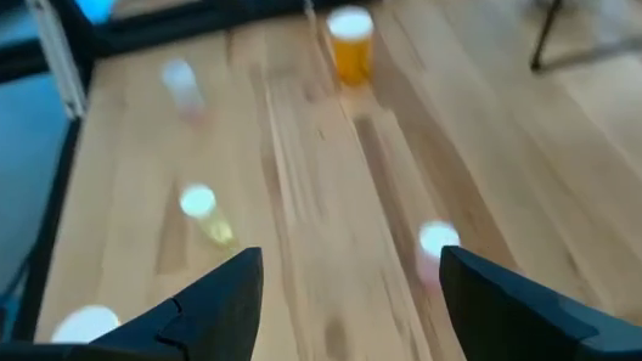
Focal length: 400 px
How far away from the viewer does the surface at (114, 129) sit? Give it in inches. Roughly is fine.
Roughly 18 inches from the viewpoint.
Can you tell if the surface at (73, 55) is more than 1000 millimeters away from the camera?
No.
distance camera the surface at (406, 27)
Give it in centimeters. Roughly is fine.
Somewhere near 51 centimeters.
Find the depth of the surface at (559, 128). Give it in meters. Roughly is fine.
The depth is 0.38 meters.
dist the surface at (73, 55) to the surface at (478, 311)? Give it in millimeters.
Somewhere around 606 millimeters.
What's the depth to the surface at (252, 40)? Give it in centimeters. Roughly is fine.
It's 54 centimeters away.
